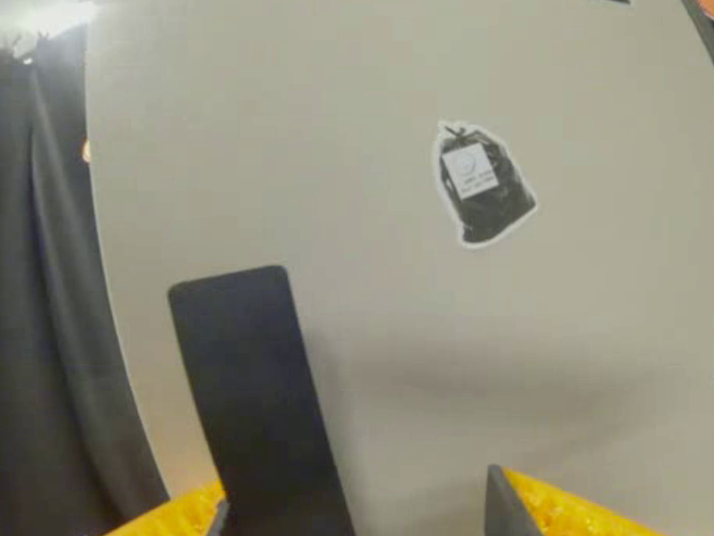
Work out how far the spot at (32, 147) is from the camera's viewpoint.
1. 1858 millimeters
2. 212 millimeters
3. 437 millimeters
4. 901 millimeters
4. 901 millimeters
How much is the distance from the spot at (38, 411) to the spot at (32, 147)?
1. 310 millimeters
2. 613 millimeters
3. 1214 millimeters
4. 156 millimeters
2. 613 millimeters
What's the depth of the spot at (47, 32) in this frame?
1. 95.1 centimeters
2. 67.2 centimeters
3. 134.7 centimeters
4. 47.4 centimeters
1. 95.1 centimeters
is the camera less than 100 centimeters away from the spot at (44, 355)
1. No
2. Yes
2. Yes
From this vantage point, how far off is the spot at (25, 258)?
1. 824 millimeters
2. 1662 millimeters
1. 824 millimeters
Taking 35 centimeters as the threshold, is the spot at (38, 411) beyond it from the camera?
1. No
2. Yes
2. Yes
